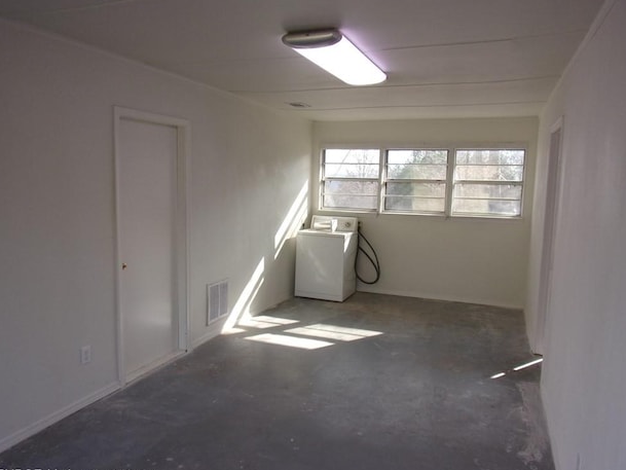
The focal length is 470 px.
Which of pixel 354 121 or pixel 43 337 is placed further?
pixel 354 121

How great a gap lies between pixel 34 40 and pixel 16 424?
84.2 inches

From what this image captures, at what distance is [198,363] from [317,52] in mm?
2568

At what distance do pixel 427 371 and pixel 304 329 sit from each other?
4.72 ft

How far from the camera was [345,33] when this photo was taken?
2544 millimetres

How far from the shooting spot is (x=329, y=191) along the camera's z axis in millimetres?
6632

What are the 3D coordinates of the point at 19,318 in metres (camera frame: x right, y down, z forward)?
(-1.63, 0.46, 2.60)

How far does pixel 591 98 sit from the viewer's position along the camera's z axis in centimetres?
233

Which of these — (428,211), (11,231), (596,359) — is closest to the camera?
(596,359)

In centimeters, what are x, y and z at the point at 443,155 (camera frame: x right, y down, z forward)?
(167, -101, 606)

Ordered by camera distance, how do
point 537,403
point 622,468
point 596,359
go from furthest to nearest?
point 537,403 → point 596,359 → point 622,468

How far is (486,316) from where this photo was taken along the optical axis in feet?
17.9

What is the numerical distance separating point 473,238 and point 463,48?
3590mm

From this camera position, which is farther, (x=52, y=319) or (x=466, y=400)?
(x=466, y=400)

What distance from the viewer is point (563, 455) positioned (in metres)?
2.36

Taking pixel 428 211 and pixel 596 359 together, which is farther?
pixel 428 211

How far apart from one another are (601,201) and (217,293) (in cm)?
336

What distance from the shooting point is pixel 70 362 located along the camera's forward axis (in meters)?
2.95

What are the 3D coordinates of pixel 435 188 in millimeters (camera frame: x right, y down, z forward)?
(1593, -602, 6162)

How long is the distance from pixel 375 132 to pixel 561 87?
9.71 feet

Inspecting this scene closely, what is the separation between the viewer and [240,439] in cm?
274

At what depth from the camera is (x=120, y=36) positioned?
2707 mm

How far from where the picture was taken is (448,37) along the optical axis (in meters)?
2.56
